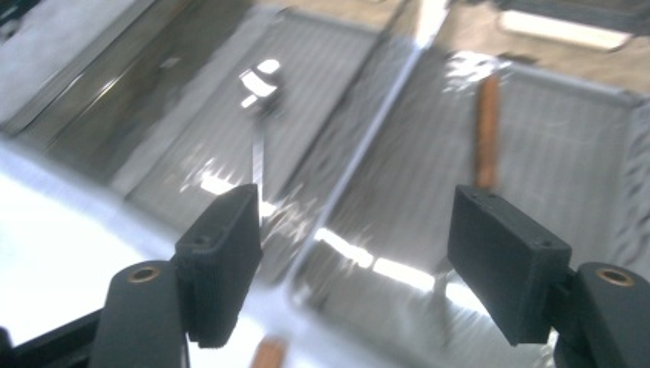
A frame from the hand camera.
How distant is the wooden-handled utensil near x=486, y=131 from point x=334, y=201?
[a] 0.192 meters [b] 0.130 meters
b
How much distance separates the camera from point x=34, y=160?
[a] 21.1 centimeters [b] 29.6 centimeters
b
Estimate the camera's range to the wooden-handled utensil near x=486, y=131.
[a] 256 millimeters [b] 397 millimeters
a
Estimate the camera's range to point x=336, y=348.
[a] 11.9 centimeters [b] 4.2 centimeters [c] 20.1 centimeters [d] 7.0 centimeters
c
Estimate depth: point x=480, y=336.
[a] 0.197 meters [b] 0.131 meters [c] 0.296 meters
a
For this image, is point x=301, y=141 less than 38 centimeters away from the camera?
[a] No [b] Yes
b
